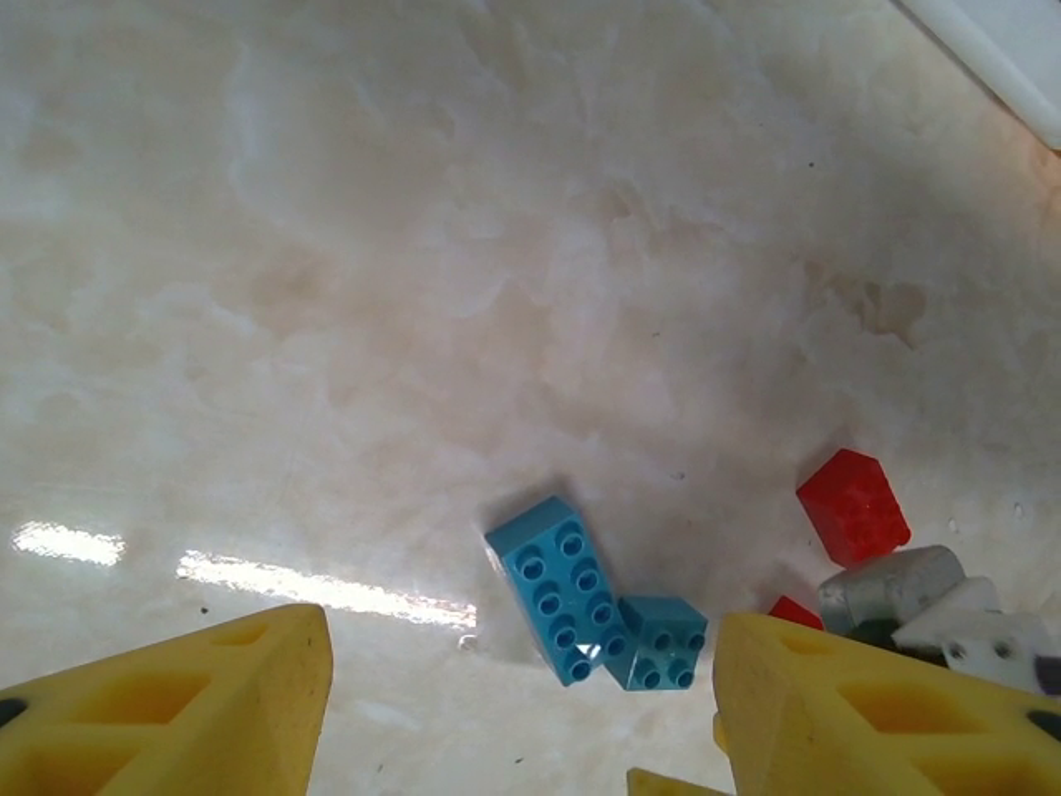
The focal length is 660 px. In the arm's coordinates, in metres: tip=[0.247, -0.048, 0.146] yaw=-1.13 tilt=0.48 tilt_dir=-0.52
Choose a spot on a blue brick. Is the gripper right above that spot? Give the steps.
Blue brick: pixel (542, 548)
Spot straight below the gripper: (364, 434)
Gap right in the image ≈ 0.056 m
Gap up in the image ≈ -0.042 m
Image right, in the arm's axes = (cos(yaw), sin(yaw)) = (cos(-1.13), sin(-1.13)) = (0.427, -0.904)
Image up, in the arm's axes = (-sin(yaw), cos(yaw)) = (0.904, 0.427)
Move = gap right * image right + gap up * image up = 0.056 * (0.427, -0.904) + (-0.042) * (0.904, 0.427) = (-0.014, -0.069) m
New position = tip + move = (0.247, -0.048) + (-0.014, -0.069) = (0.233, -0.117) m
Distance to move = sqrt((-0.014)^2 + (-0.069)^2) = 0.070 m
Lined up (within 0.02 m)? 0.070 >= 0.02, so no
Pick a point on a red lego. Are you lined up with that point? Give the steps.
Red lego: pixel (849, 501)
Spot straight below the gripper: (364, 434)
Gap right in the image ≈ 0.200 m
Gap up in the image ≈ -0.042 m
Image right, in the arm's axes = (cos(yaw), sin(yaw)) = (cos(-1.13), sin(-1.13)) = (0.427, -0.904)
Image up, in the arm's axes = (-sin(yaw), cos(yaw)) = (0.904, 0.427)
Move = gap right * image right + gap up * image up = 0.200 * (0.427, -0.904) + (-0.042) * (0.904, 0.427) = (0.047, -0.199) m
New position = tip + move = (0.247, -0.048) + (0.047, -0.199) = (0.294, -0.247) m
Distance to move = sqrt(0.047^2 + (-0.199)^2) = 0.204 m
Lined up (within 0.02 m)? 0.204 >= 0.02, so no
